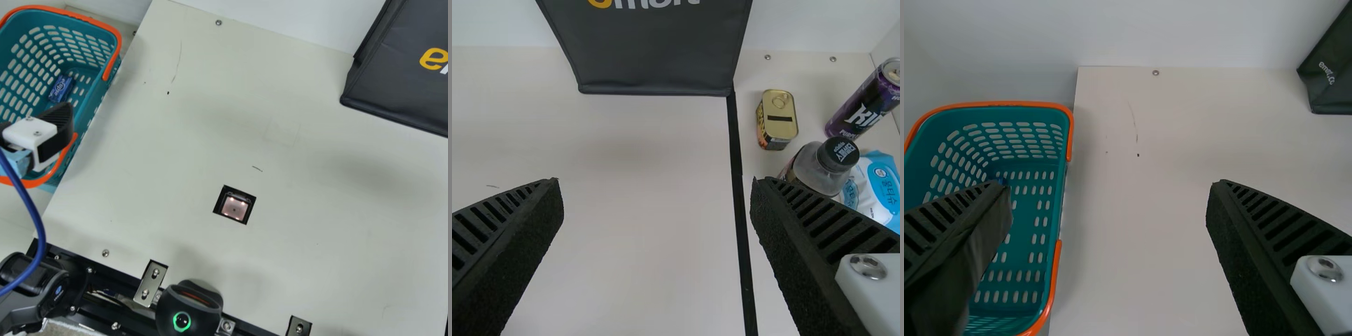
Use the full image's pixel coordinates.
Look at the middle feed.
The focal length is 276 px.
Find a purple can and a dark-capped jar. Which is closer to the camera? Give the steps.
Purple can: pixel (865, 105), depth: about 41.7 cm
Dark-capped jar: pixel (823, 169), depth: about 31.9 cm
Comparison: 31.9 < 41.7
Closer: dark-capped jar
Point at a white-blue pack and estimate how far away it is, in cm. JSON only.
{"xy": [878, 189], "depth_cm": 41.3}
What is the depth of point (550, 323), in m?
0.378
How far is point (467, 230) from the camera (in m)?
0.076
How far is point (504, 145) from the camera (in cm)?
49.3
